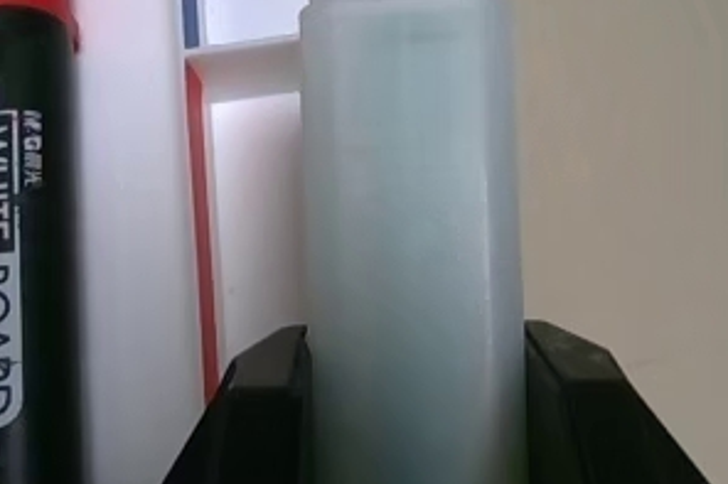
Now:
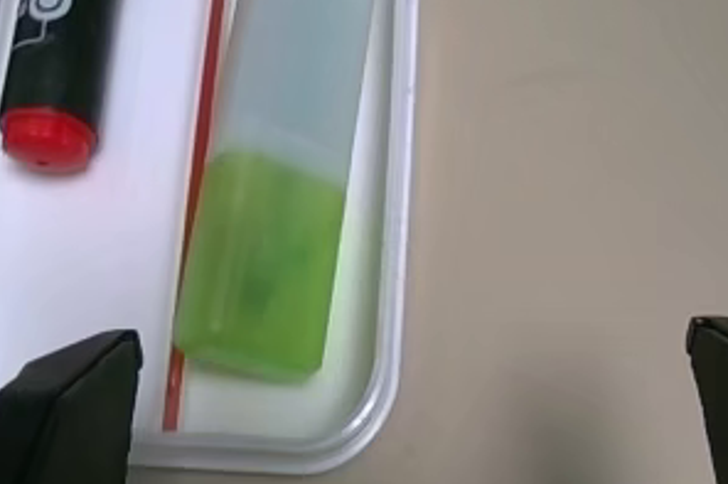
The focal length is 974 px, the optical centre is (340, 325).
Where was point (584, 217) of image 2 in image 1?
out of view
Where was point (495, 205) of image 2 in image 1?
out of view
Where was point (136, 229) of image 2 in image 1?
out of view
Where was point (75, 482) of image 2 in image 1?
on the gripper
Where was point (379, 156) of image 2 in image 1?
out of view
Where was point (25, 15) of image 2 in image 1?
out of view
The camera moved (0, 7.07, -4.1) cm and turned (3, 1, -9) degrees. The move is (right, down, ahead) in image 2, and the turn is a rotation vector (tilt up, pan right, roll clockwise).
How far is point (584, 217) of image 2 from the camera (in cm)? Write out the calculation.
Same point in image 1: out of view, so can't triangulate
Estimated depth ≈ 18.8 cm
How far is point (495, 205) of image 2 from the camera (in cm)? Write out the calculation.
Same point in image 1: out of view, so can't triangulate
Estimated depth ≈ 18.9 cm
